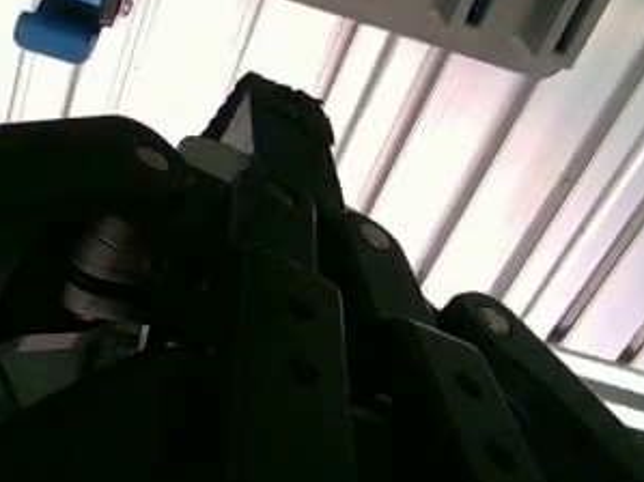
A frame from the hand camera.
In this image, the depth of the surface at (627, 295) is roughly 43.6 centimeters.
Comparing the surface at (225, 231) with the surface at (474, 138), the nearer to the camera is the surface at (225, 231).
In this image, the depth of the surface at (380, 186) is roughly 39.2 centimeters.
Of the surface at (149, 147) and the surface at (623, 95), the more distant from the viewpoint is the surface at (623, 95).
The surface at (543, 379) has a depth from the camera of 11.6 centimeters.
